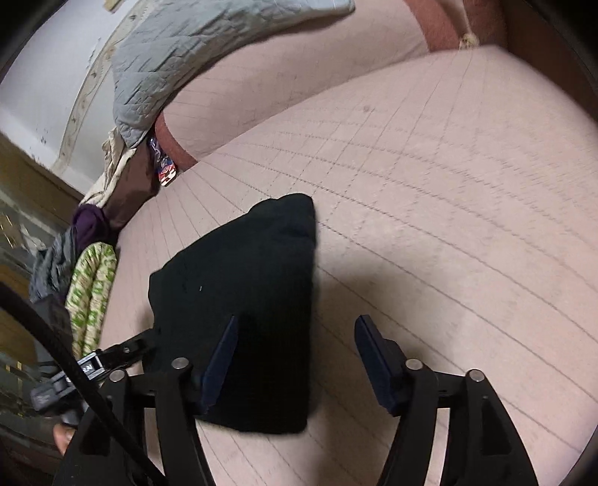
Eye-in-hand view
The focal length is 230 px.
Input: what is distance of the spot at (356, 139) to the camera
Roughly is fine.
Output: The estimated depth of the spot at (356, 139) from the camera is 24 centimeters.
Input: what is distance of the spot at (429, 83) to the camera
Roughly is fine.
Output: The estimated depth of the spot at (429, 83) from the camera is 22 centimeters.
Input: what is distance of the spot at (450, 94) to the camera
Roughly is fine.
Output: The estimated depth of the spot at (450, 94) from the camera is 19 centimeters.
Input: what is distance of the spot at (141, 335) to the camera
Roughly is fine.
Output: The estimated depth of the spot at (141, 335) from the camera is 17 centimeters.
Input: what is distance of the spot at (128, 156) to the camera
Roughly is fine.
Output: The estimated depth of the spot at (128, 156) from the camera is 50 centimeters.
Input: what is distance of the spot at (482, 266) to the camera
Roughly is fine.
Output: The estimated depth of the spot at (482, 266) from the camera is 12 centimeters.
